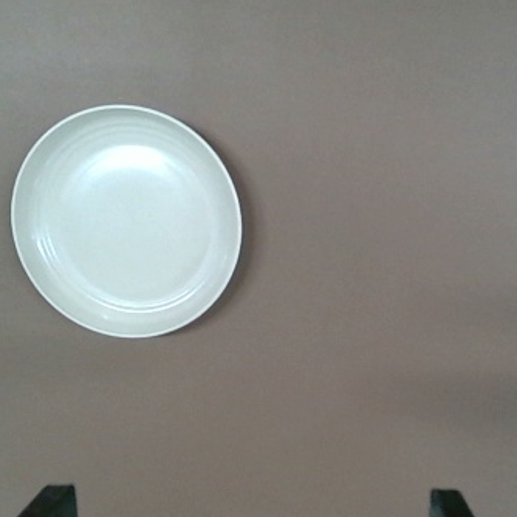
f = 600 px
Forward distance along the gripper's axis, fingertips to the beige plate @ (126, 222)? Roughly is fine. 0.38 meters.
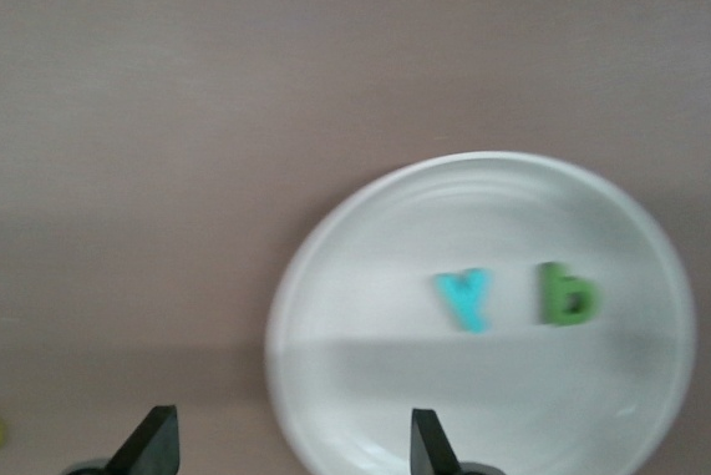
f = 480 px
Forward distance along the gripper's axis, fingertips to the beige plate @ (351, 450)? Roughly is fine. 0.09 meters.
